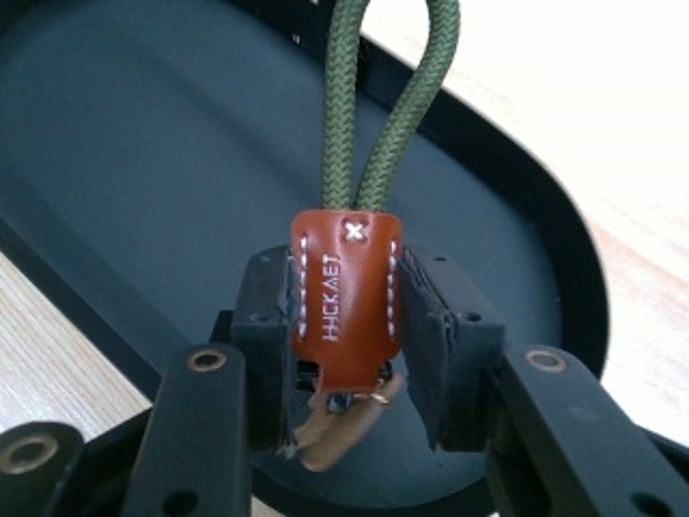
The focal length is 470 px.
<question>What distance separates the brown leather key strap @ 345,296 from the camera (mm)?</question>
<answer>I'd estimate 97 mm.</answer>
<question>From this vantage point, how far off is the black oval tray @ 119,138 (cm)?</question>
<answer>Roughly 20.5 cm.</answer>
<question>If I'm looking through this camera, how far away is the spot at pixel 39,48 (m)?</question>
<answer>Its depth is about 0.216 m.</answer>
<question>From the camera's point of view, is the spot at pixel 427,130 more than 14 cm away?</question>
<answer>Yes.</answer>
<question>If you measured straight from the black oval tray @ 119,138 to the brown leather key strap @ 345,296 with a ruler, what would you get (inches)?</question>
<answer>It's about 6.3 in.</answer>
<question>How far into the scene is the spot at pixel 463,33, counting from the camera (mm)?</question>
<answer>It's 224 mm away.</answer>
